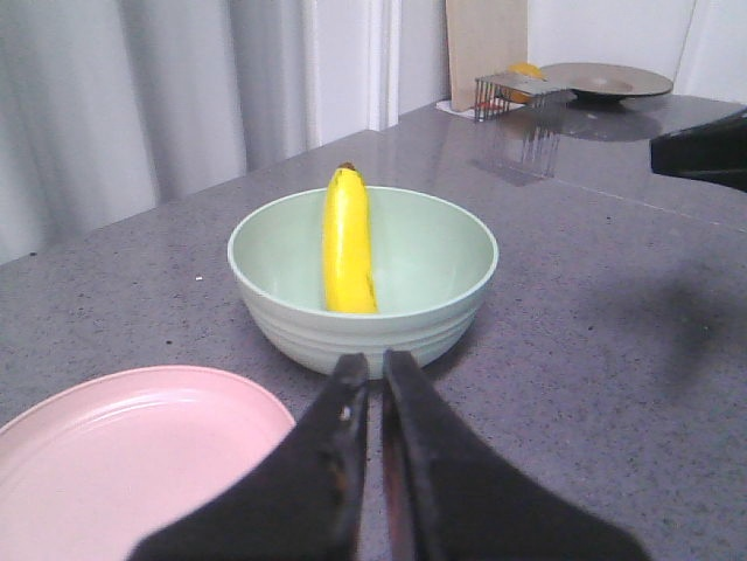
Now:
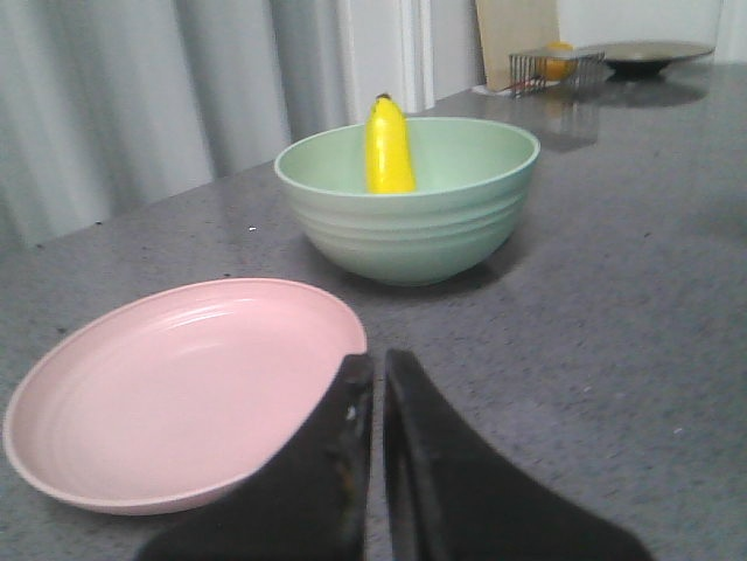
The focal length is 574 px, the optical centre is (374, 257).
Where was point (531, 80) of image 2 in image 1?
[496, 98]
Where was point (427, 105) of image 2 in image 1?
[390, 122]
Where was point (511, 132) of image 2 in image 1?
[473, 219]
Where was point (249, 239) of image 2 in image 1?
[195, 291]
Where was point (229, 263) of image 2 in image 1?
[172, 325]
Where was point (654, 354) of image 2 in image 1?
[593, 483]
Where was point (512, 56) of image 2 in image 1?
[479, 80]
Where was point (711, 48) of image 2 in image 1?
[670, 84]
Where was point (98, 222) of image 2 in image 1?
[32, 253]
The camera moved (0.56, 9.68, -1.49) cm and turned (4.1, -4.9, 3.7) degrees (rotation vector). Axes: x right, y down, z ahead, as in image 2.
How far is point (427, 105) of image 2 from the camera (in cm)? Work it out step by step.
Same point in image 1: (390, 122)
Lens distortion: small
Without the rotation = (390, 122) rotated by (-4.1, 4.9, -3.7) degrees = (431, 162)
Shift in y = 162 - 105 = 57 px
Pixels from centre = 162 - 257 = -95 px
Depth = (focal length × move down - pixels from centre × move ahead) / shift = (574 × 9.68 - (-95) × (-1.49)) / 57 = (5556.32 - 141.55) / 57 = 5414.77 / 57 = 95.0 cm
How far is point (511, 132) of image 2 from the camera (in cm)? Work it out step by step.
Same point in image 1: (473, 219)
Lens distortion: small
Without the rotation = (473, 219) rotated by (-4.1, 4.9, -3.7) degrees = (523, 252)
Shift in y = 252 - 132 = 120 px
Pixels from centre = 252 - 257 = -5 px
Depth = (focal length × move down - pixels from centre × move ahead) / shift = (574 × 9.68 - (-5) × (-1.49)) / 120 = (5556.32 - 7.45) / 120 = 5548.87 / 120 = 46.2 cm
